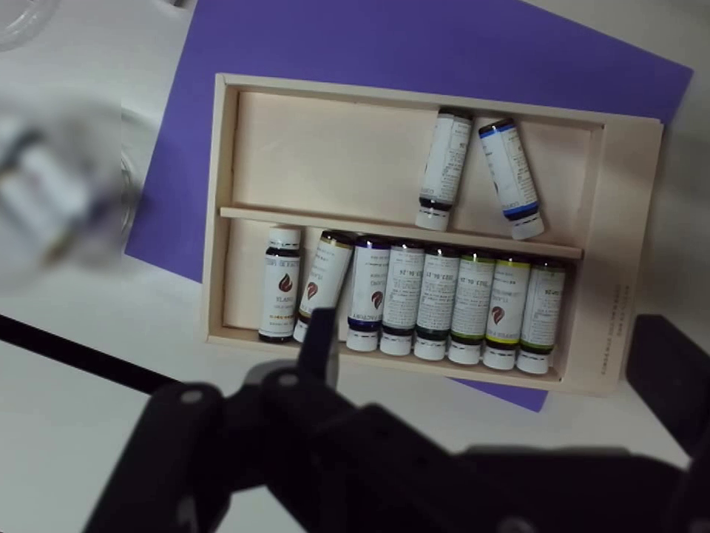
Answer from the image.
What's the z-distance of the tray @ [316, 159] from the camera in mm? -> 381 millimeters
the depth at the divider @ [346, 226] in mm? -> 367 millimeters
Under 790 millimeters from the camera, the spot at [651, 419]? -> Yes
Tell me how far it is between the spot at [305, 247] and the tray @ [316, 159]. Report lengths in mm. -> 62 millimeters
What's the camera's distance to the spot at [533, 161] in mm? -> 364 millimeters
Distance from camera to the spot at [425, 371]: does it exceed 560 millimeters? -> No
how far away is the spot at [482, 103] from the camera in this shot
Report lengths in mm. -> 342 millimeters
